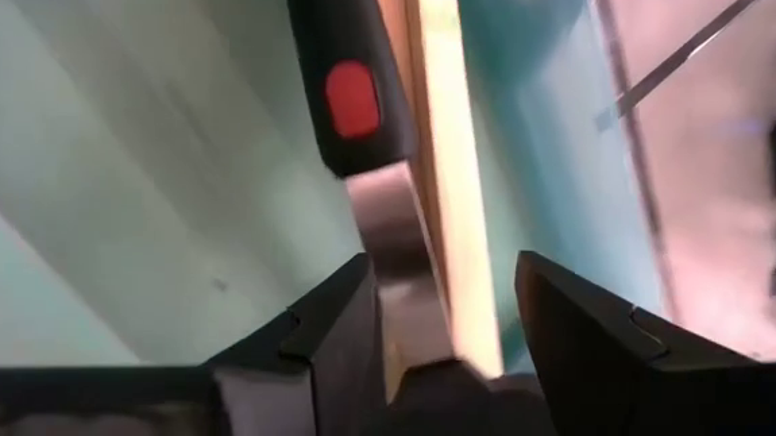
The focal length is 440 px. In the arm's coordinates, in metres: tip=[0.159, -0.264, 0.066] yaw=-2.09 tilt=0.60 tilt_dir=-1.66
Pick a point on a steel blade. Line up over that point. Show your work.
Steel blade: at (381, 286)
Going straight down, the gripper lands at: (332, 216)
Gap right in the image ≈ -0.018 m (measured parallel to the ground, though from here the point appears right of the landing spot)
Gap up in the image ≈ -0.005 m
Image right, in the arm's axes = (cos(yaw), sin(yaw)) = (cos(-2.09), sin(-2.09)) = (-0.496, -0.868)
Image up, in the arm's axes = (-sin(yaw), cos(yaw)) = (0.868, -0.496)
Move = gap right × image right + gap up × image up = -0.018 × (-0.496, -0.868) + (-0.005) × (0.868, -0.496) = (0.005, 0.018) m
Goal = tip + move = (0.159, -0.264) + (0.005, 0.018) = (0.164, -0.246) m
Length of the move = √(0.005² + 0.018²) = 0.019 m
Lined up to begin with (within 0.02 m)? 0.019 < 0.02, so yes
